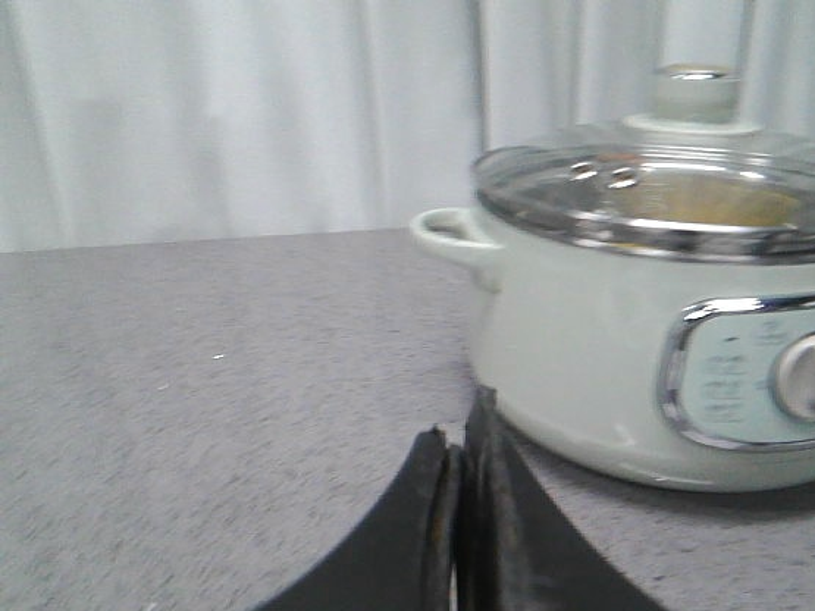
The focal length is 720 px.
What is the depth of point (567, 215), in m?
0.32
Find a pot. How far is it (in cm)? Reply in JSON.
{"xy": [696, 278], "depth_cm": 29.9}
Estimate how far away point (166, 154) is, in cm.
70.8
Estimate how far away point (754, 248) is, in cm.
29.2
